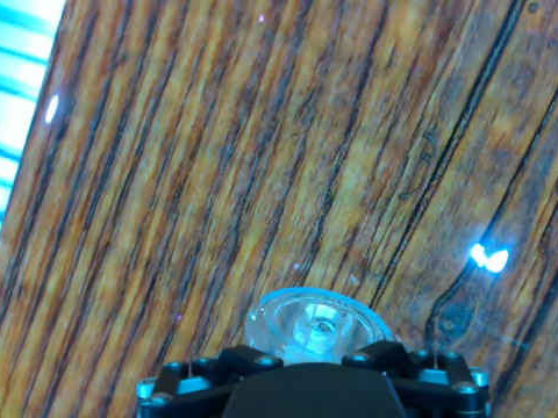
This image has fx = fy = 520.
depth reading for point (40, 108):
332 mm
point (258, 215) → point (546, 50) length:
197 mm
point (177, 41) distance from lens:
320 mm
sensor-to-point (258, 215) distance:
327 mm
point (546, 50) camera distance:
301 mm
